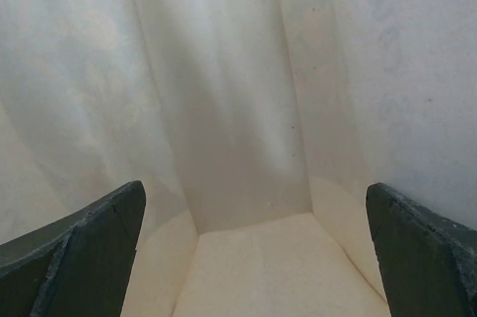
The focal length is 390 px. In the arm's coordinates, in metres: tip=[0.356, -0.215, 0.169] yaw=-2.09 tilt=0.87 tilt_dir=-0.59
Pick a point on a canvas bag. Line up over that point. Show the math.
Canvas bag: pixel (262, 111)
Spot straight below the gripper: (242, 168)
Gap right in the image ~ 0.016 m
Gap up in the image ~ 0.043 m
Image right, in the arm's axes = (cos(yaw), sin(yaw)) = (cos(-2.09), sin(-2.09)) = (-0.496, -0.868)
Image up, in the arm's axes = (-sin(yaw), cos(yaw)) = (0.868, -0.496)
Move = gap right * image right + gap up * image up = 0.016 * (-0.496, -0.868) + 0.043 * (0.868, -0.496) = (0.029, -0.035) m
Target = tip + move = (0.356, -0.215) + (0.029, -0.035) = (0.385, -0.250) m
Length of the move = sqrt(0.029**2 + (-0.035)**2) = 0.045 m
Lined up before the move (within 0.02 m)? 0.045 >= 0.02, so no
